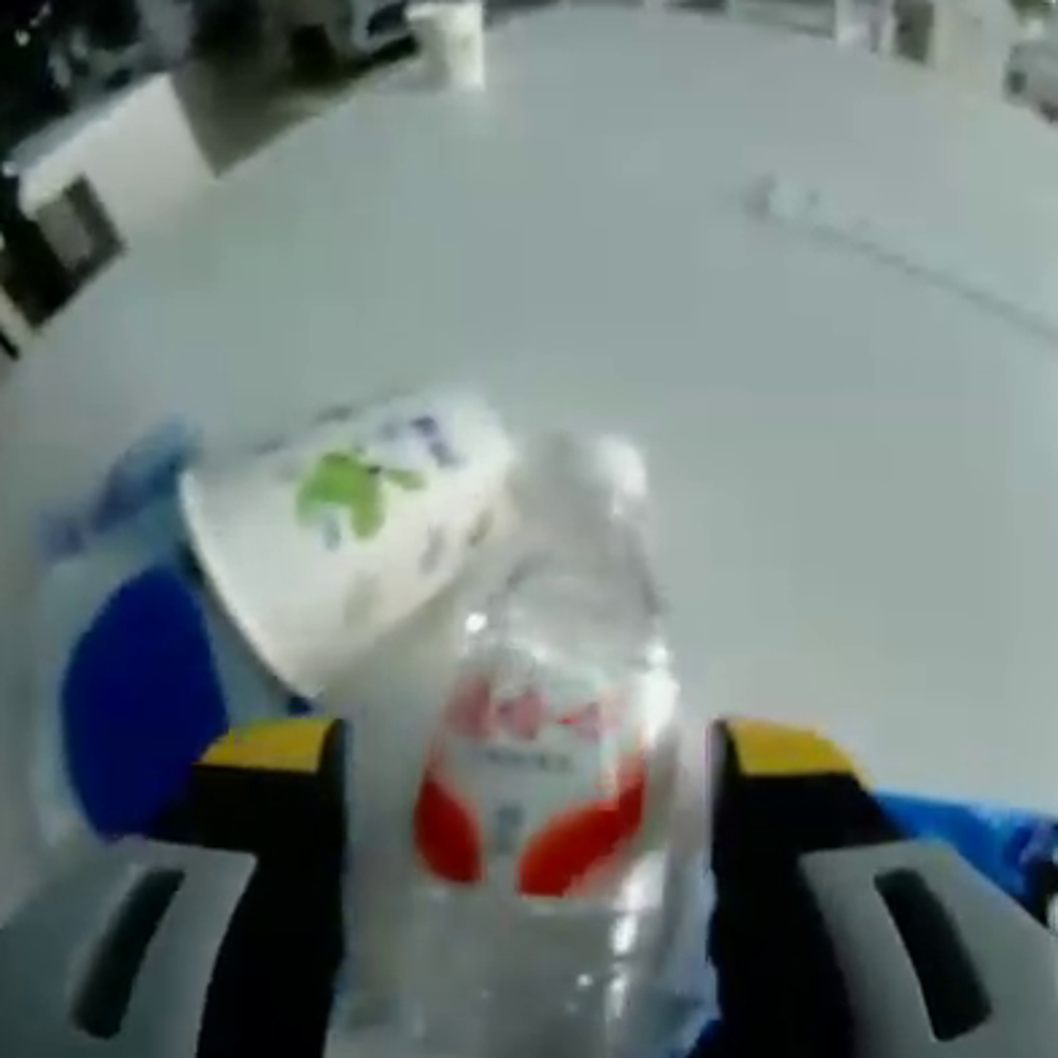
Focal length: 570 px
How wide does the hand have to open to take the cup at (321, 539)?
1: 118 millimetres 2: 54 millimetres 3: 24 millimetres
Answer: 2
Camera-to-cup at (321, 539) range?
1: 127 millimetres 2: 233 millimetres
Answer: 1
